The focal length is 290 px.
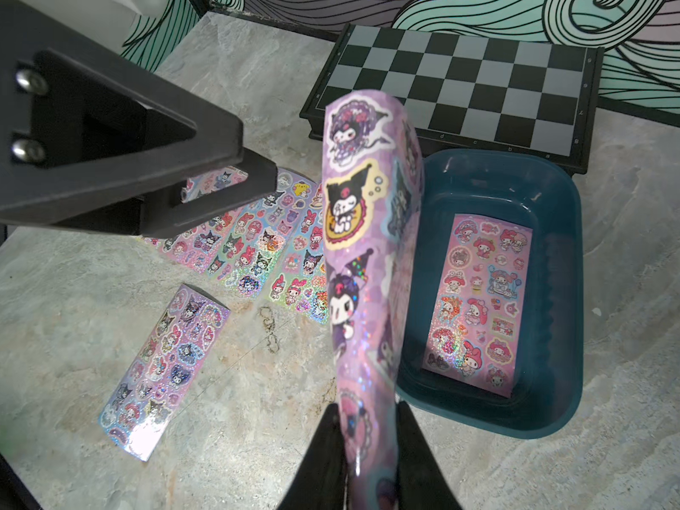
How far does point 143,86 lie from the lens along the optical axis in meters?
0.113

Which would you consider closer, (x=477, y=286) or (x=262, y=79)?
(x=477, y=286)

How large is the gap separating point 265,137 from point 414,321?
1.088 feet

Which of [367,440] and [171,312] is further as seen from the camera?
[171,312]

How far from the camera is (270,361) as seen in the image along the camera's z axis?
1.103ft

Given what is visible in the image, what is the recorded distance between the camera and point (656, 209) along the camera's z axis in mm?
294

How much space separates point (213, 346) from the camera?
35.7 cm

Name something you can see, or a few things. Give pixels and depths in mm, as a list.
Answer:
- purple sheet [356,264]: 81 mm

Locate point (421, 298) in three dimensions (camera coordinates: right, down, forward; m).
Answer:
(0.094, 0.045, 0.319)

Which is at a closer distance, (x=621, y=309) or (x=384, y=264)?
(x=384, y=264)

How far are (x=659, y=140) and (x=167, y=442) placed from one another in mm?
664

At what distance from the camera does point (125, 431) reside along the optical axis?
1.148ft

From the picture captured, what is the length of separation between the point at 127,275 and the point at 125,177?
37.7cm

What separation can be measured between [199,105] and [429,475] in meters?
0.137

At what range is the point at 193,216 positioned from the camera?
0.166 m

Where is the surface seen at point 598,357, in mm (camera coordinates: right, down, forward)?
(257, 95, 266)

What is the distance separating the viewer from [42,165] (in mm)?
111

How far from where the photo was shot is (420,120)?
347 millimetres
